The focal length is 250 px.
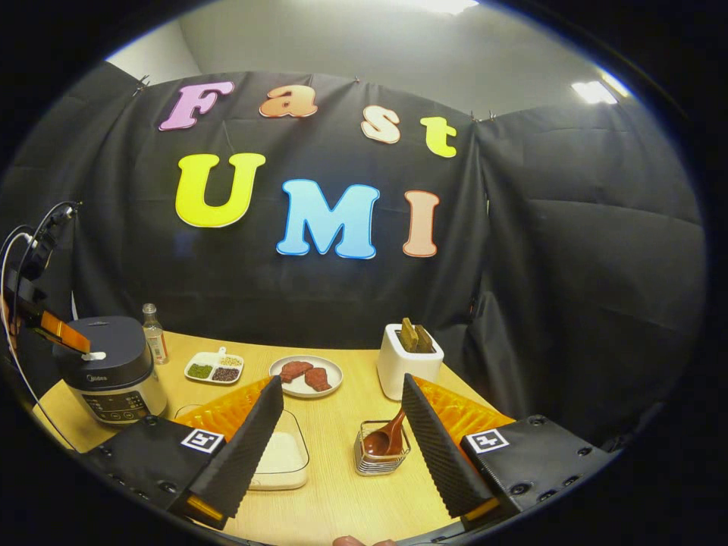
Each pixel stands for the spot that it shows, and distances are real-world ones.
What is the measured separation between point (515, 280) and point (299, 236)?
88.5cm

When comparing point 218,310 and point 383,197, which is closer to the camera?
point 218,310

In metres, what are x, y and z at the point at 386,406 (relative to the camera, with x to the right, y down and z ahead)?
(0.060, 0.361, 0.500)

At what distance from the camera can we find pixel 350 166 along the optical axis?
0.843 meters

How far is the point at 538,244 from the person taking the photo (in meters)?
0.785

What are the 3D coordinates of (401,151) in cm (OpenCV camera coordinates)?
(17.1, -59.1, 91.7)

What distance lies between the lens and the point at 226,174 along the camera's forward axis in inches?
26.88

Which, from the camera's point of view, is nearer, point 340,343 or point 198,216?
point 198,216

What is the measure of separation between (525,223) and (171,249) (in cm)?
137.8

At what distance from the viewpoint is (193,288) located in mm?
695

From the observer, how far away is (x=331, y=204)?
83.4 cm

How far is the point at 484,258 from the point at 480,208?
27.2 cm

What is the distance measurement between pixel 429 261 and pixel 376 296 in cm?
28.8

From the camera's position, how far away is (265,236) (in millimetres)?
766

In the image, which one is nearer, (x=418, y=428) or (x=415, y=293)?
(x=418, y=428)

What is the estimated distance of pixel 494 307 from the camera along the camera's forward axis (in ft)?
3.129

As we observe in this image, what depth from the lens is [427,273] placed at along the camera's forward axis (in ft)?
3.294

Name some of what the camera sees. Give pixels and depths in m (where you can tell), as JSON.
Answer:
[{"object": "wire chopstick holder", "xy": [381, 449]}, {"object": "bench", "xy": [342, 485]}, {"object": "small bottle", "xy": [154, 333], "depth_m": 0.443}, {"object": "white toaster", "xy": [409, 362], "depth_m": 0.497}, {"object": "small divided dish", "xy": [213, 368], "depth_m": 0.515}, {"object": "plate", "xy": [305, 375], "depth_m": 0.578}]
